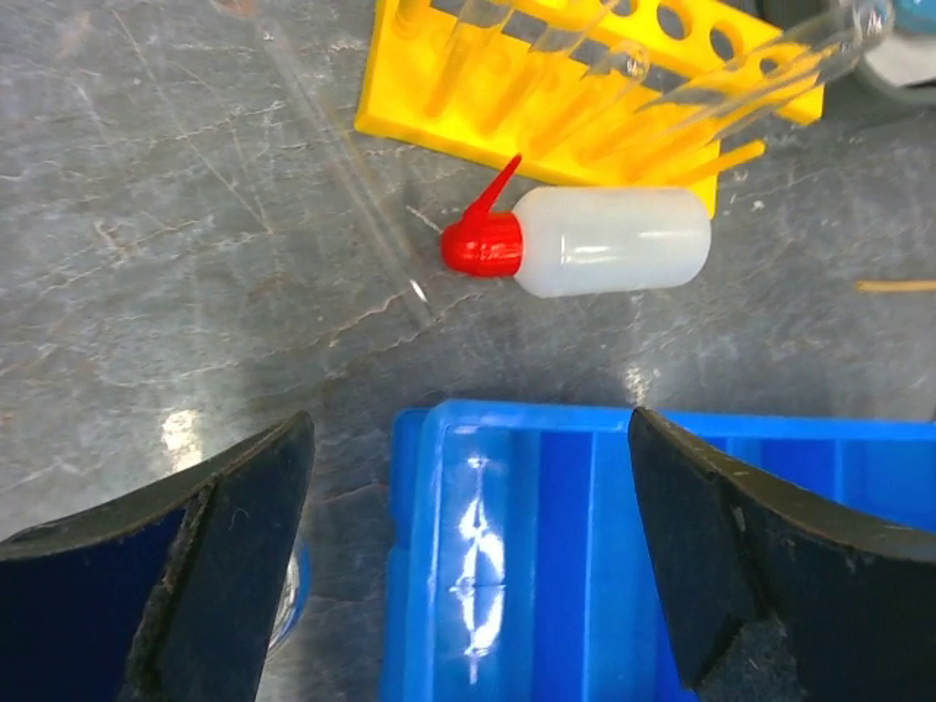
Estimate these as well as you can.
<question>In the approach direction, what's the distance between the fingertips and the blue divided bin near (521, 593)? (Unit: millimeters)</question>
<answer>About 20 mm.</answer>
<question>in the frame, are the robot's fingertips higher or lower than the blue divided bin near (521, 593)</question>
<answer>In the frame, the robot's fingertips appear higher than the blue divided bin near (521, 593).</answer>
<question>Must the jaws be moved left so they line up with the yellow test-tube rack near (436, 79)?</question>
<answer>yes</answer>
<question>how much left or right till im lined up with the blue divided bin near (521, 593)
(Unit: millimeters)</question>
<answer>Looks like 27 mm right.</answer>
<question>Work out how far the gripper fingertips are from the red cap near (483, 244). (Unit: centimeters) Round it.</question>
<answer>Approximately 16 cm.</answer>
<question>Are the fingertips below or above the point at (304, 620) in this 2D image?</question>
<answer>In the 2D image, the fingertips are above the point at (304, 620).</answer>
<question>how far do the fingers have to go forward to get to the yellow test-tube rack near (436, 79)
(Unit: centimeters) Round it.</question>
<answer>Still 20 cm.</answer>
